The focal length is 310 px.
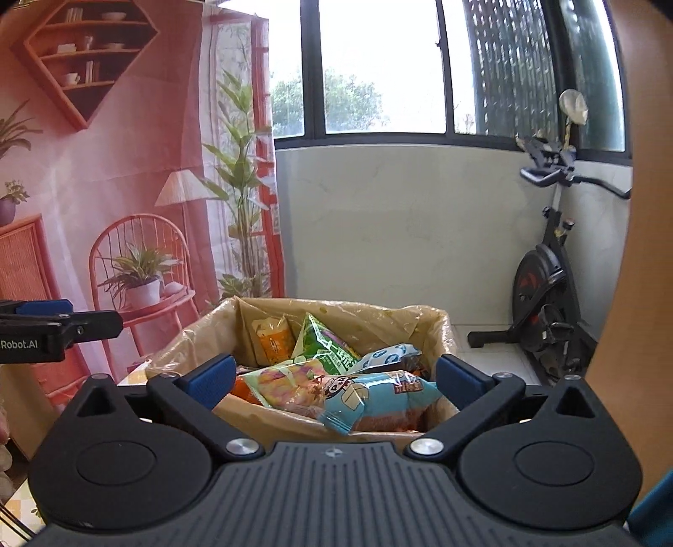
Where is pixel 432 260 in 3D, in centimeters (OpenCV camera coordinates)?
(54.1, -10.4, 167.2)

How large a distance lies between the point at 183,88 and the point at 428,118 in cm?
128.7

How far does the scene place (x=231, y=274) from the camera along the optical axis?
1414 millimetres

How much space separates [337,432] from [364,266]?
1529mm

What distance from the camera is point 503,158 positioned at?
141.8cm

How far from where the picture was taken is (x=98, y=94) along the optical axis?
72.3cm

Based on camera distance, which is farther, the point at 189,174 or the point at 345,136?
the point at 345,136

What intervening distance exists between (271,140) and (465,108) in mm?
1134

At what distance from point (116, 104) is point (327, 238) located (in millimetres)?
1243

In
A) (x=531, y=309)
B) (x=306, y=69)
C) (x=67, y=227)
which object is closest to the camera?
(x=67, y=227)

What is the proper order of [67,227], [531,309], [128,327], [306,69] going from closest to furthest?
1. [67,227]
2. [128,327]
3. [531,309]
4. [306,69]

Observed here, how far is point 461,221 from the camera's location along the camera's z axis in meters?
1.575

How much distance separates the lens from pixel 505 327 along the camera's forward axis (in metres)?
1.678

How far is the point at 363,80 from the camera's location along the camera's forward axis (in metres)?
1.531

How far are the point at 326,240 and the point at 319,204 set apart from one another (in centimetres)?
20.2

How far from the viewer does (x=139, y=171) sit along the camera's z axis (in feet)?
3.111

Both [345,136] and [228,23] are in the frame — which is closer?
[228,23]

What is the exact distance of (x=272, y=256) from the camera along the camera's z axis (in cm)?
160.0

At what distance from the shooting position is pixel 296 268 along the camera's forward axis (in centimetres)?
179.5

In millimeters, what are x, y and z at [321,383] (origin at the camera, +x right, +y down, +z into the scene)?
(-12, 101, 295)

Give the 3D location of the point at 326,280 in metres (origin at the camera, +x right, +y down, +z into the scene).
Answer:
(-0.040, 0.005, 1.789)

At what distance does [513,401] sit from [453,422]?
2.3 centimetres
